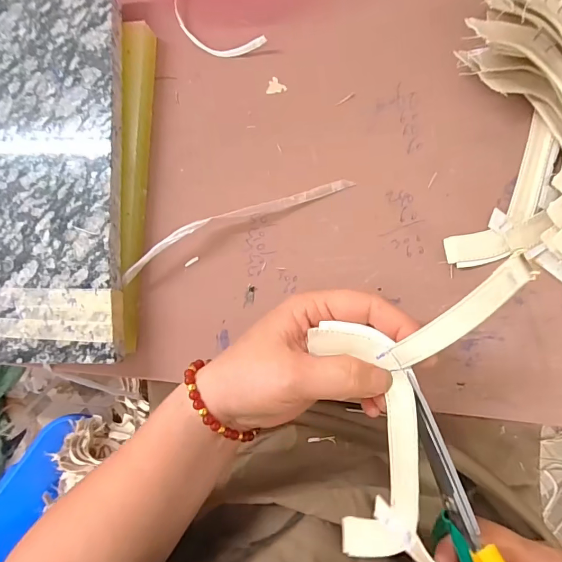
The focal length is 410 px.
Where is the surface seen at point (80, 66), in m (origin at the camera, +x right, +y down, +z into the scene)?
(-0.150, -0.160, 0.302)

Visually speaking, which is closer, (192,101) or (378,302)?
(378,302)

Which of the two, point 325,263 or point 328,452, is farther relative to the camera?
point 328,452

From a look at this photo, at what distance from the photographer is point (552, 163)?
27.4cm

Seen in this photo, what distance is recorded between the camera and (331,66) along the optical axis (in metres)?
0.307

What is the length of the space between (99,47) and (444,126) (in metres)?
0.259

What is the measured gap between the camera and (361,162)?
304mm

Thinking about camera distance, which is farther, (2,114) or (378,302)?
(2,114)

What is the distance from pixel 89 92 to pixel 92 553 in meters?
0.311

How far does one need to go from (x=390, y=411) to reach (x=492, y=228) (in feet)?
0.498

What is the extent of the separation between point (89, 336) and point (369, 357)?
0.204 meters

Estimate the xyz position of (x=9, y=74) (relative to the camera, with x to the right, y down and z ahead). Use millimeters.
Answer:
(-208, -159, 311)

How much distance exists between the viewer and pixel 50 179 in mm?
305

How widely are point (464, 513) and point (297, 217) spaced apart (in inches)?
8.32

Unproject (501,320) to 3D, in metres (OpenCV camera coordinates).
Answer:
(0.153, 0.028, 0.281)

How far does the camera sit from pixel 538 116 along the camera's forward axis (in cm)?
27.6

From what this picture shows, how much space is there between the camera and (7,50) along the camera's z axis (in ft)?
1.025

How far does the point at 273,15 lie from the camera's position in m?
0.311

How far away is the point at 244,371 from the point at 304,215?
0.135 meters

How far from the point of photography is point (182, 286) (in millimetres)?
323

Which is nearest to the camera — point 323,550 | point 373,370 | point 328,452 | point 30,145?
point 373,370

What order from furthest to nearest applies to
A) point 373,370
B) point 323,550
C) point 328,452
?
point 328,452 → point 323,550 → point 373,370

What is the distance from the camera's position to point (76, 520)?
9.67 inches
